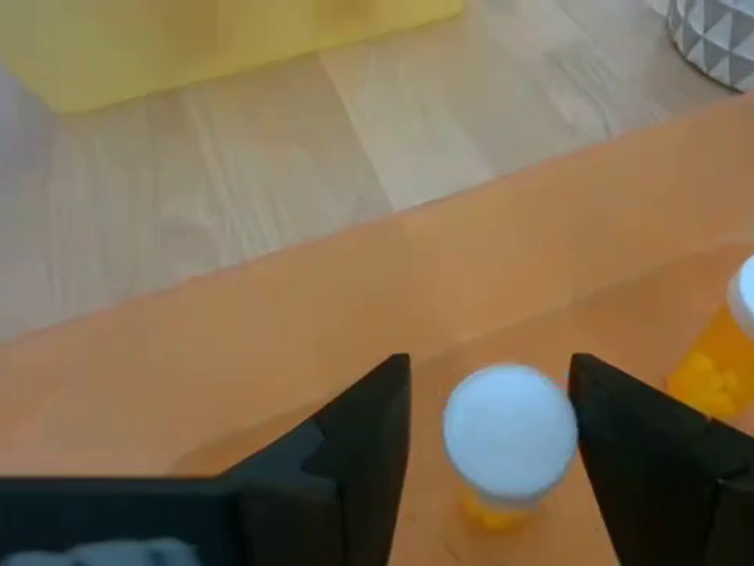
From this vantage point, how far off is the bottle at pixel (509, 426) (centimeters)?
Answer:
10.1 centimeters
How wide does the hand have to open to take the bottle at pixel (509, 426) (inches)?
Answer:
1.0 inches
